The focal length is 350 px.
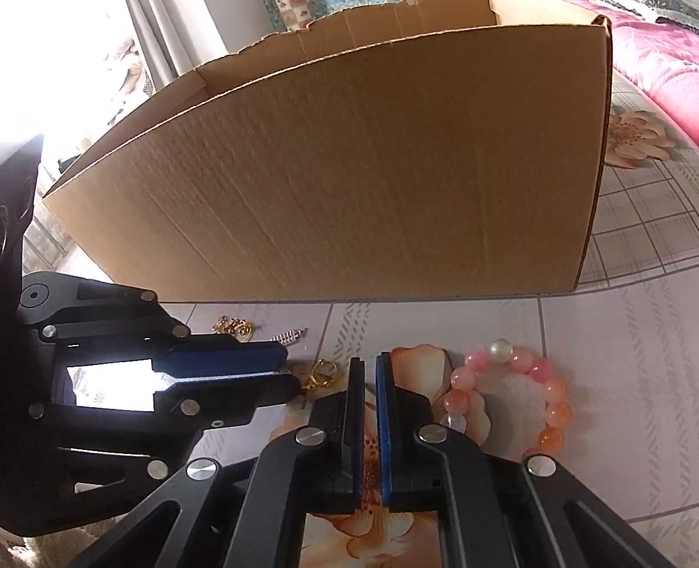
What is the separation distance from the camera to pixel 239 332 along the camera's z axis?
188mm

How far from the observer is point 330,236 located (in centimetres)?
14.1

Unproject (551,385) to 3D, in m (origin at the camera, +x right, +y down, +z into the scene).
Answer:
(0.074, 0.038, 0.110)

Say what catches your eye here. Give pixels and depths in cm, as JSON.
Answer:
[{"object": "floral bedsheet", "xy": [655, 339], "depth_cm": 9.9}, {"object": "cardboard box", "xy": [359, 162], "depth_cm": 10.9}]

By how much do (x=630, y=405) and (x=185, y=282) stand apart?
9.19 inches

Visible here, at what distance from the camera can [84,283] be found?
0.132 m

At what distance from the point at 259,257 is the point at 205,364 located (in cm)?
5.6

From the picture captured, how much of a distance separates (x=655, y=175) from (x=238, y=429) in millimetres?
265

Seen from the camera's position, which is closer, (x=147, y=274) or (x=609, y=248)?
(x=609, y=248)

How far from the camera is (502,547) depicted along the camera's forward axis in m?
0.044

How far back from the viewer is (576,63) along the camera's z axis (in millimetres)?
63

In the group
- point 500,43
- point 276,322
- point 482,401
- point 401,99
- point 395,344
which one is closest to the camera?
point 500,43

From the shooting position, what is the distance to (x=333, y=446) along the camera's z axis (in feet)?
0.269

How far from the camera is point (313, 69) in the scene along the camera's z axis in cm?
8.6

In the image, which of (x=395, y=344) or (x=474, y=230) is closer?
(x=474, y=230)

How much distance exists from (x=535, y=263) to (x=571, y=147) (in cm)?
5.3

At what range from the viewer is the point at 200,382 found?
0.122m

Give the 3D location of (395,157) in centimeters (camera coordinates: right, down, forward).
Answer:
(1.4, -3.9, 10.5)
